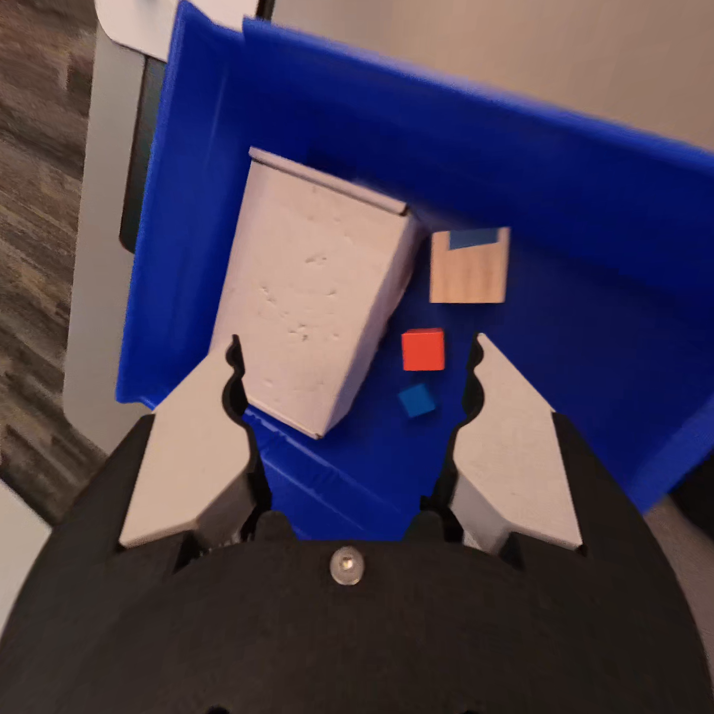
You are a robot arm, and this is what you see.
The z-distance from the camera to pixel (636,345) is 7 inches.
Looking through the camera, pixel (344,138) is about 7 inches away.
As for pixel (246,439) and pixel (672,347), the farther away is pixel (672,347).
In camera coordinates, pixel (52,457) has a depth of 78 inches.
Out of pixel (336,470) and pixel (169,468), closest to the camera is pixel (169,468).
